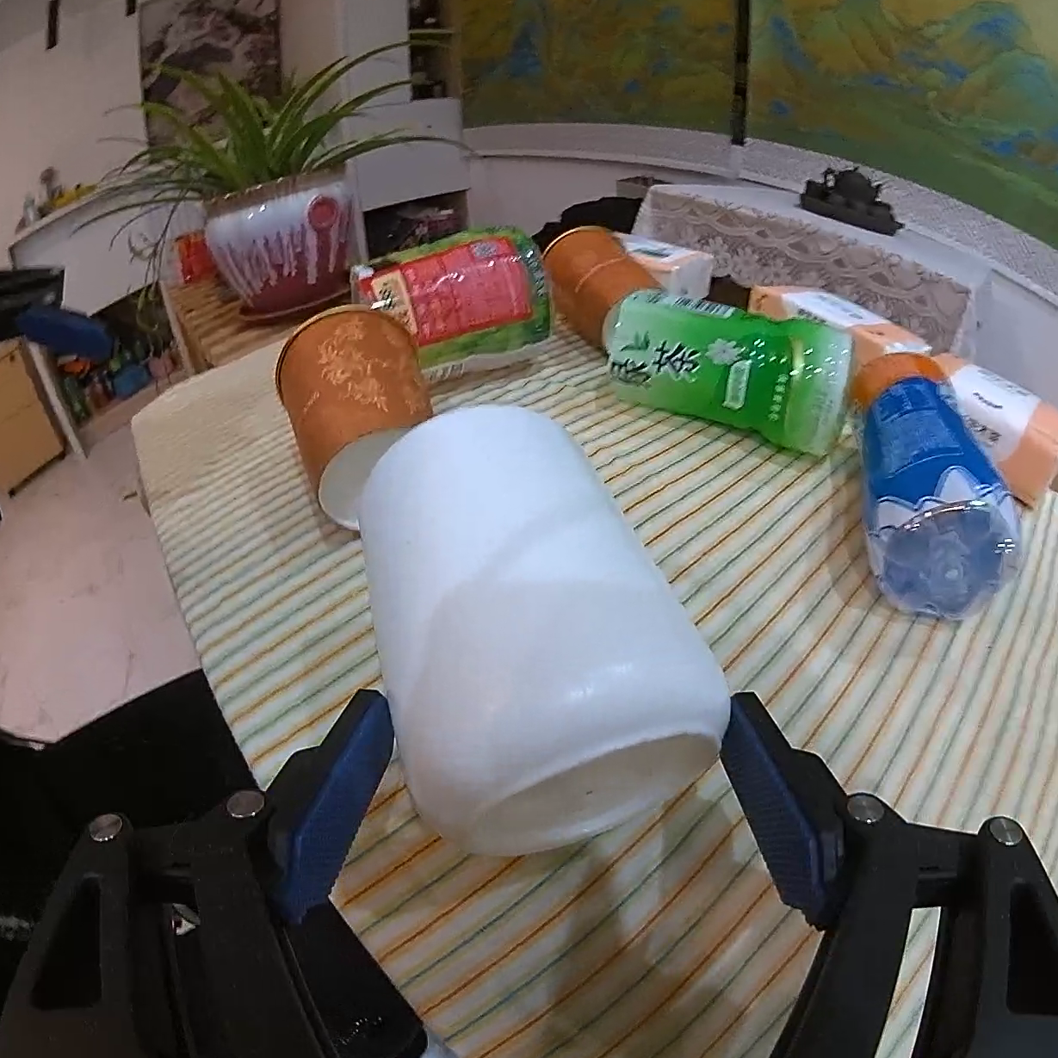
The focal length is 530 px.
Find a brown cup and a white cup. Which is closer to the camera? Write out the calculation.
Brown cup: at (347, 377), depth ~ 18.3 cm
White cup: at (553, 688), depth ~ 8.7 cm
Depths: 8.7 < 18.3
Closer: white cup
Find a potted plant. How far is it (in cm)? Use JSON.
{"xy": [271, 187], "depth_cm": 33.9}
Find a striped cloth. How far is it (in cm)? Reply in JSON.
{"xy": [644, 948], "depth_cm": 10.6}
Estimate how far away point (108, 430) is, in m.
1.783
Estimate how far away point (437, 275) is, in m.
0.236
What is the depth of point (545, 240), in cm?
151.9
